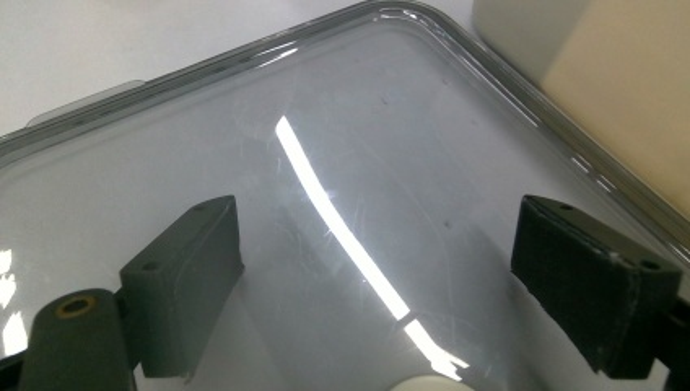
Query: Tell me the distance between the camera and the shiny grey tray at (342, 98). Answer in millimeters.
Result: It's about 137 mm away.
Query: Depth to point (88, 155), please. Answer in millimeters.
Result: I'd say 122 mm.
Query: distance camera point (165, 250)
Answer in millimeters.
Result: Roughly 62 mm.
